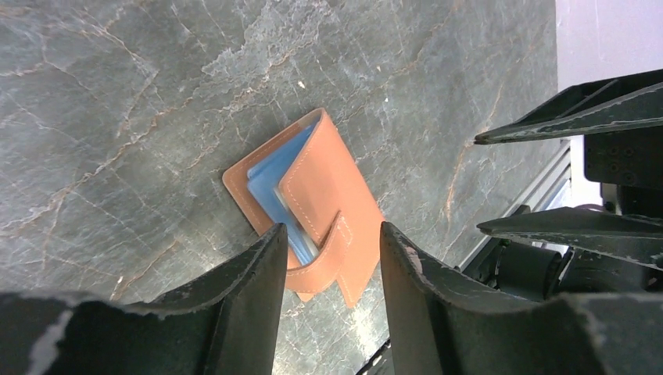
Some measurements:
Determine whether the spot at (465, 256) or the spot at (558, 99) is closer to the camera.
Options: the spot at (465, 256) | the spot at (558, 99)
the spot at (558, 99)
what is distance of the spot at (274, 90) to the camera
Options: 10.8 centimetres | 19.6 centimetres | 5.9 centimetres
19.6 centimetres
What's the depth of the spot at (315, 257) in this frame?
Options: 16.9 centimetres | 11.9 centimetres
16.9 centimetres
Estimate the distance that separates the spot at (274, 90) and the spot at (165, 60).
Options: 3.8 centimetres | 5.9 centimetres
5.9 centimetres
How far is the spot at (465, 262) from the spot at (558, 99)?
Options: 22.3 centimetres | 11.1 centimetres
22.3 centimetres
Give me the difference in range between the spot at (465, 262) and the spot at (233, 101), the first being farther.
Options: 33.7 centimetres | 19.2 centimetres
19.2 centimetres
